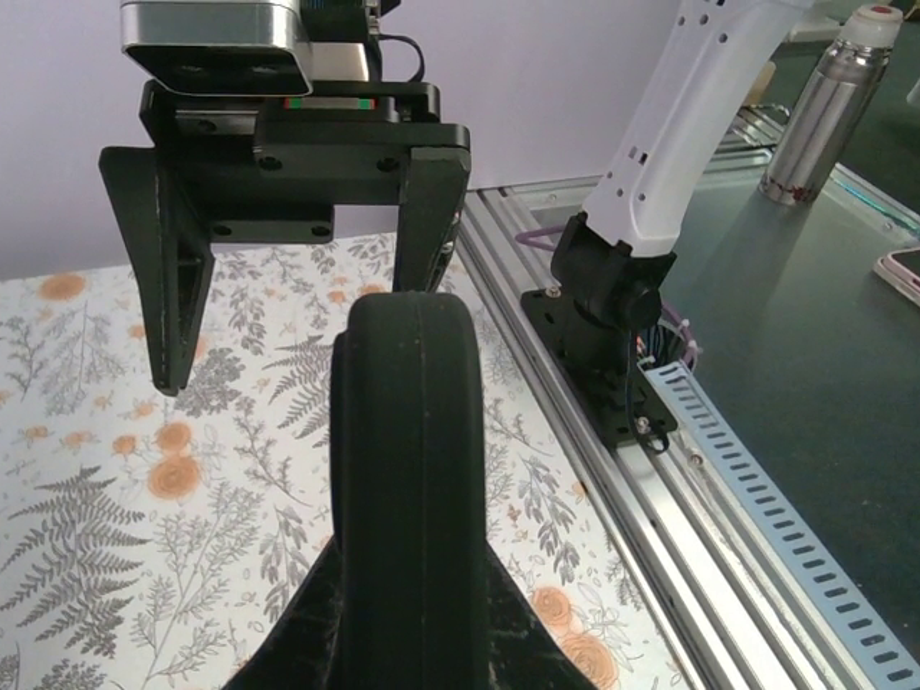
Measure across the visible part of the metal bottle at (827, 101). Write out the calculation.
Actual size ≈ 7.3 cm
Edge pixels: (803, 88), (860, 119)
Apparent size = √((860 - 803)² + (119 - 88)²) = 65 px
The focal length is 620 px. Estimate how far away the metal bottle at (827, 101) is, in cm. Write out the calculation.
Distance = focal length × actual size / apparent size = 620 × 7.3 / 65 = 69.6 cm
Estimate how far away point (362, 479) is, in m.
0.061
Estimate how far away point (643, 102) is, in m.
0.434
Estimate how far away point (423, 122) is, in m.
0.207
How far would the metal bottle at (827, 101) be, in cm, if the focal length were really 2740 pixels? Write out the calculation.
Distance = focal length × actual size / apparent size = 2740 × 7.3 / 65 = 307.7 cm
